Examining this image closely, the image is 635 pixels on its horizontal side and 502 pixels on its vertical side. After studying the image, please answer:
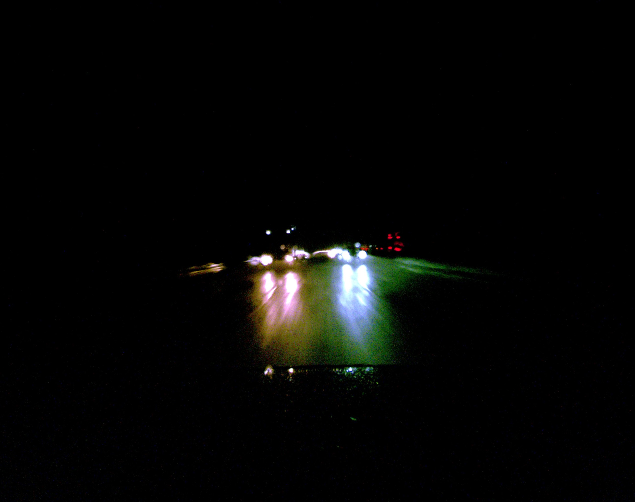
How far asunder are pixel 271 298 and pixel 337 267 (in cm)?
1360

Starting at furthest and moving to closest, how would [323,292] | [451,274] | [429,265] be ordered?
[429,265], [451,274], [323,292]

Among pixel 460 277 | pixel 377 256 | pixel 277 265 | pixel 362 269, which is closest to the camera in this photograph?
pixel 460 277

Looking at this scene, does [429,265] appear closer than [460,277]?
No

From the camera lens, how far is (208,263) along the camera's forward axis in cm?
2048

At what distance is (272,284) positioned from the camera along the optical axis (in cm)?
1139

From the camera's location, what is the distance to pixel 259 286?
11.0m

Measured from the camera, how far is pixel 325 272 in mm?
16465

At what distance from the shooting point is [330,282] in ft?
36.7

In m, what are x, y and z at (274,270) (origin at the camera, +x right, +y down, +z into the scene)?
(-4.04, 1.52, 20.29)

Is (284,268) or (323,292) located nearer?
(323,292)

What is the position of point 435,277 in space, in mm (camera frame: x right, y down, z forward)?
(6534, 1359, 12442)

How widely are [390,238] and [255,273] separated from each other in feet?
164

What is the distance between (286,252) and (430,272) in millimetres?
12179

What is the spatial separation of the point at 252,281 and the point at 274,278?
1420mm

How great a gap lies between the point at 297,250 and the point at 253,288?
1399 centimetres

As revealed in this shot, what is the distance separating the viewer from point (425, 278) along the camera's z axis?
1156 cm

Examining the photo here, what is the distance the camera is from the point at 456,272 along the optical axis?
1097 cm

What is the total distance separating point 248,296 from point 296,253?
1522cm

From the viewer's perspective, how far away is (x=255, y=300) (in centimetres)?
774

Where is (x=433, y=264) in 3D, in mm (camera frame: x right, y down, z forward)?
(6896, 661, 13401)

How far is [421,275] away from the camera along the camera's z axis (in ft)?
43.7

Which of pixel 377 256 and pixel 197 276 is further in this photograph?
pixel 377 256
